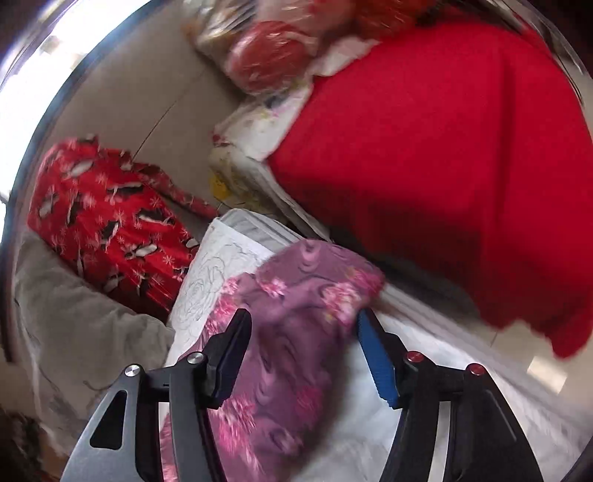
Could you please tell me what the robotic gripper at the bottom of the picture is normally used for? It is normally used for grasping and moving objects.
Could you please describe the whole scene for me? The view shows a tilted indoor scene with several fabrics, including a purple floral cloth lying on a white surface between two black gripper fingers. A red fabric with a penguin pattern and a grey cushion-like item are on the left, while a plain red cloth is draped at the upper right. Some items in clear plastic wrapping sit near the top, and a pale tiled surface is visible behind.
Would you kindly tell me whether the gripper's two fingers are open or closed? Spread open
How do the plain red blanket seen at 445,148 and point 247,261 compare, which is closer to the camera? plain red blanket seen at 445,148
